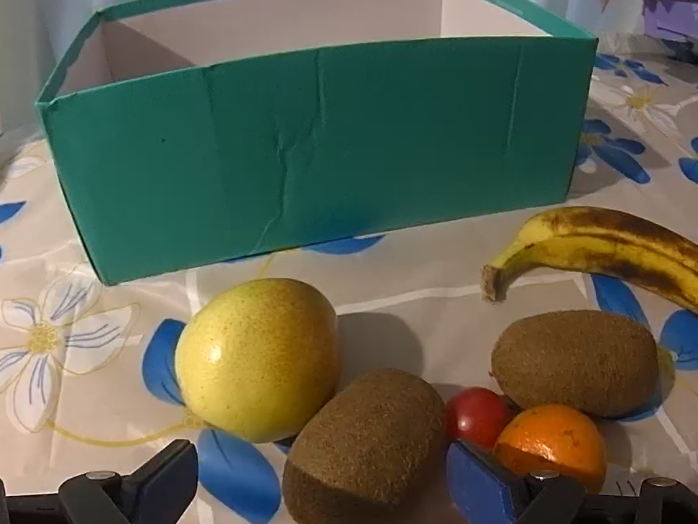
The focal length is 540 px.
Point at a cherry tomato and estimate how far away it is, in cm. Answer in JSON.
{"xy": [477, 415], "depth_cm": 18.8}
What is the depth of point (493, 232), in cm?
28.9
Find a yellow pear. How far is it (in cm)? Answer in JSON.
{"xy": [258, 358], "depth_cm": 17.6}
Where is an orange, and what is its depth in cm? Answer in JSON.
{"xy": [553, 444], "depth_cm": 16.0}
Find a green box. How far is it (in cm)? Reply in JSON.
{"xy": [319, 167], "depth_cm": 25.2}
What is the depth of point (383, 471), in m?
0.16
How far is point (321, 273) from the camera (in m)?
0.27
